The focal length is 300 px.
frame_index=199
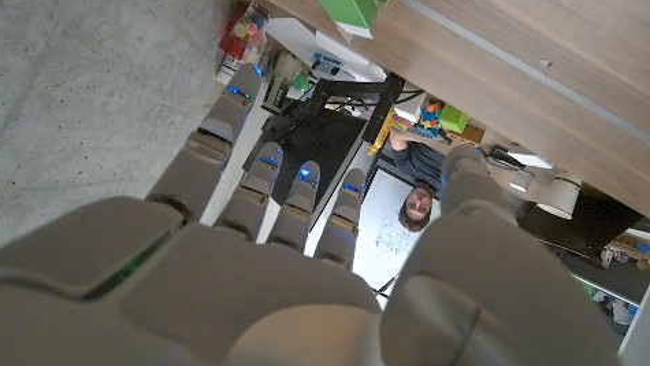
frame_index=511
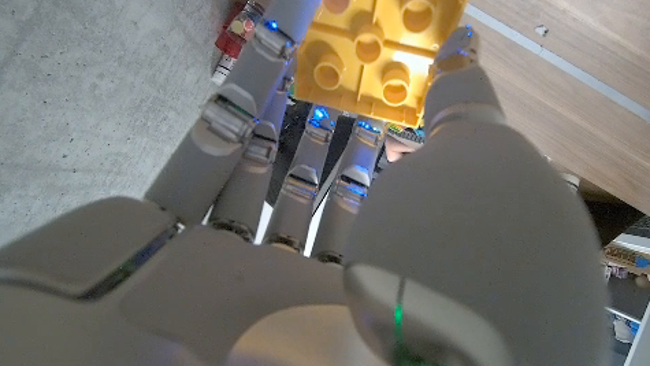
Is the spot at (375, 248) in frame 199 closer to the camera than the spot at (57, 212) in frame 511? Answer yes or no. no
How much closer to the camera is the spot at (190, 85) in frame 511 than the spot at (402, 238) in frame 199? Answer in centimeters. 118.3 centimetres
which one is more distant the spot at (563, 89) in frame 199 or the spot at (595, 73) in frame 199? the spot at (563, 89) in frame 199
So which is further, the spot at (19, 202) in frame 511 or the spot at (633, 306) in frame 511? the spot at (633, 306) in frame 511
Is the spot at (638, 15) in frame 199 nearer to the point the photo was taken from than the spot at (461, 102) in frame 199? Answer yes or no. yes
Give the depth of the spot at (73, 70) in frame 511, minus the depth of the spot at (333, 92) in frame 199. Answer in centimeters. -28.4 centimetres
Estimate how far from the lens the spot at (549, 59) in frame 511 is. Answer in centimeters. 40.8 centimetres
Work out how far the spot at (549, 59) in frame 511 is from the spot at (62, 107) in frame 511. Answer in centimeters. 81.8 centimetres
